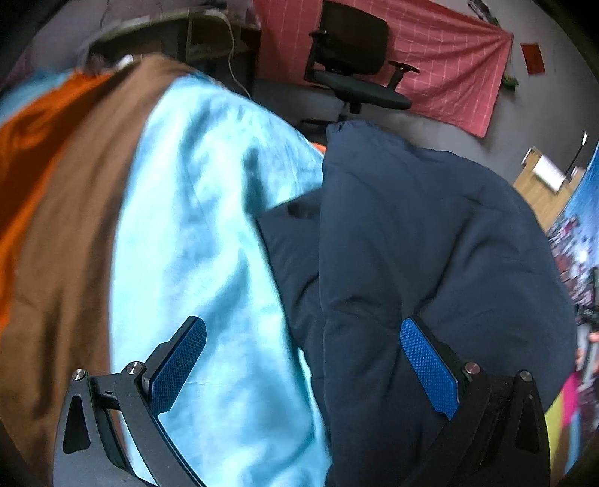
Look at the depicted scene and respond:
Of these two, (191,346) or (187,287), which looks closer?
(191,346)

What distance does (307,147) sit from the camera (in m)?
0.221

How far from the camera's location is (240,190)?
0.166 meters

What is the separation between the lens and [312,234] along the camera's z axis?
159 millimetres

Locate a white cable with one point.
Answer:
[233,46]

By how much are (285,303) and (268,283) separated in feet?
0.056

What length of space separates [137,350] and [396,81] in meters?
1.539

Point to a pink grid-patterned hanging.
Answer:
(449,67)

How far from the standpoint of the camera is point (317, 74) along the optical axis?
86.4 centimetres

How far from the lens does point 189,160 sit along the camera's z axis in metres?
0.160

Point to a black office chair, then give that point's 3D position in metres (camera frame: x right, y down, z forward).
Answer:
[356,63], at (0.326, -1.113, 0.986)

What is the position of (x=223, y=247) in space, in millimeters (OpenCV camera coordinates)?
(-52, -4, 150)

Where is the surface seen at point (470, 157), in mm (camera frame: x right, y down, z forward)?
(1540, -864, 1529)

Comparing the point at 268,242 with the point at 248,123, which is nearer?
the point at 268,242

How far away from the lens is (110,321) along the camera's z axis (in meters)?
0.116

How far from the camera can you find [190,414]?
0.110 m

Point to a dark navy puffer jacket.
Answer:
(419,239)

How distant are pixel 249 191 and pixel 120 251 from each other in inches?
4.37

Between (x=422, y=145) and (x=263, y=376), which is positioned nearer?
(x=263, y=376)

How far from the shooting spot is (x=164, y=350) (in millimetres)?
76
